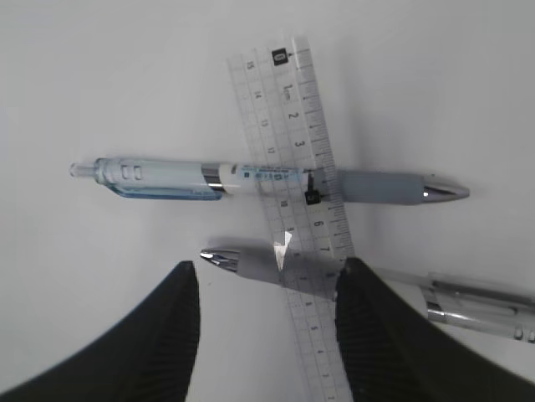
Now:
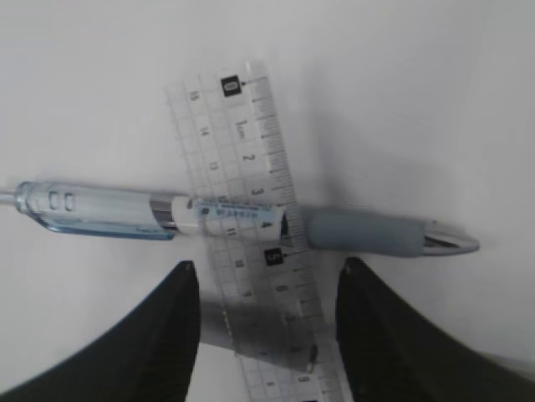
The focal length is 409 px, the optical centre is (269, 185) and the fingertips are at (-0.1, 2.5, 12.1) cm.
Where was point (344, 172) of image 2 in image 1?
[370, 128]
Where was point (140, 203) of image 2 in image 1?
[193, 170]
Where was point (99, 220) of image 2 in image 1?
[160, 186]
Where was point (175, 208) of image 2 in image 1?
[222, 174]
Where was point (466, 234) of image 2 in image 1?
[459, 184]
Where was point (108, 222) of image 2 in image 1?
[167, 187]
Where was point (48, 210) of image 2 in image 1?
[121, 180]
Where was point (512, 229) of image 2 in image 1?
[496, 177]
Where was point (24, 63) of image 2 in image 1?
[100, 57]
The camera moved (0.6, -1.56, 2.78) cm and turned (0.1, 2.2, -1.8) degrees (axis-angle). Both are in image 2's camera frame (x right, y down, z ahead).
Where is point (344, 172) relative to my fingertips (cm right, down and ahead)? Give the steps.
Match in image 1: (370, 128)
Lens distortion: small
Without the rotation = (370, 128) rotated by (-0.1, -2.2, 1.8) degrees = (355, 132)
Parallax in y = 132 - 172 = -40 px
Pixels from centre = 132 - 185 = -53 px
Depth = (focal length * move down - pixels from centre * move ahead) / parallax = (409 * (-1.56) - (-53) * 2.78) / (-40) = (-638.04 - (-147.34)) / (-40) = -490.7 / (-40) = 12.3 cm
Right of the camera = (x - centre x) * depth / focal length = (344 - 269) * 12.3 / 409 = 2.3 cm
Down from the camera = (y - centre y) * depth / focal length = (172 - 185) * 12.3 / 409 = -0.4 cm
Offset = (right, down, depth) - fingertips = (2.3, -0.4, 12.3) - (-0.1, 2.5, 12.1) = (2.4, -2.9, 0.2) cm
Between the fingers? no
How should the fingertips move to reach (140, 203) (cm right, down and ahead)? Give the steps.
Match in image 1: (193, 170)
Lens distortion: small
Without the rotation = (193, 170) rotated by (-0.1, -2.2, 1.8) degrees = (177, 168)
Parallax in x = 177 - 140 = 37 px
Pixels from centre = 177 - 269 = -92 px
Depth = (focal length * move right - pixels from centre * move ahead) / parallax = (409 * 0.6 - (-92) * 2.78) / 37 = (245.4 - (-255.76)) / 37 = 501.16 / 37 = 13.5 cm
Right of the camera = (x - centre x) * depth / focal length = (140 - 269) * 13.5 / 409 = -4.3 cm
Down from the camera = (y - centre y) * depth / focal length = (203 - 185) * 13.5 / 409 = 0.6 cm
Offset = (right, down, depth) - fingertips = (-4.3, 0.6, 13.5) - (-0.1, 2.5, 12.1) = (-4.2, -1.9, 1.4) cm
Between the fingers? no
